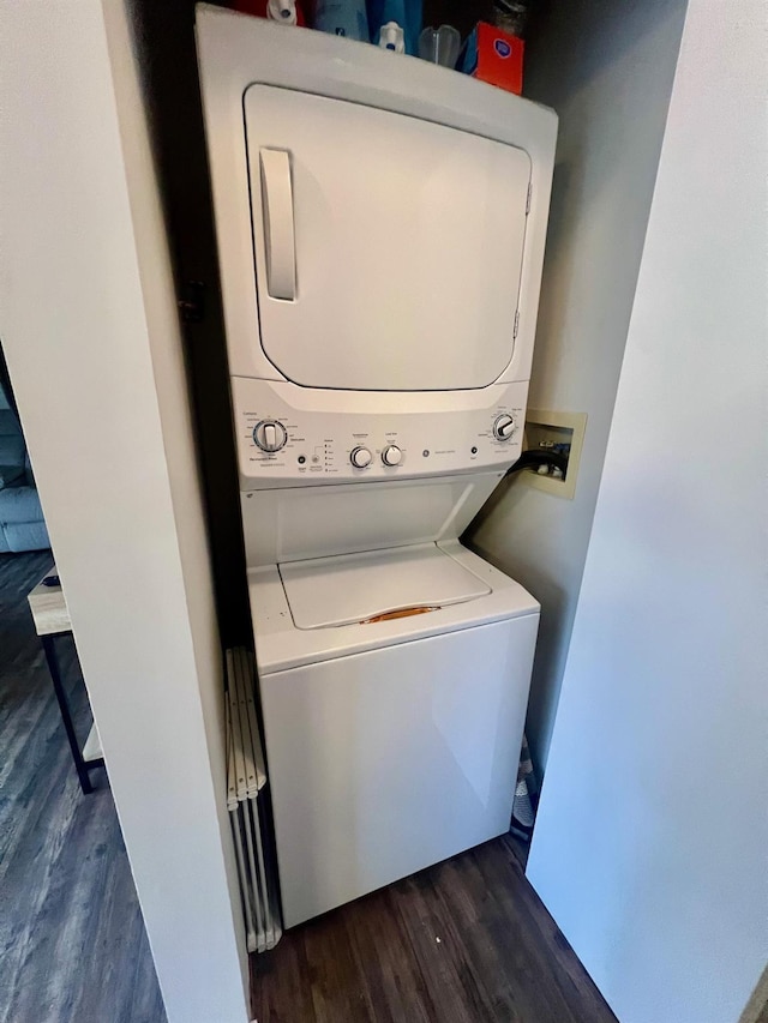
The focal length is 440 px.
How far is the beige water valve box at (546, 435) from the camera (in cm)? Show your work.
Edges: (564, 412), (555, 497)
True span: about 24.8 cm
Span in pixels = sqrt((564 - 555)^2 + (497 - 412)^2) = 85 px
Depth = focal length * true span / span in pixels = 440 * 24.8 / 85 = 128.4 cm
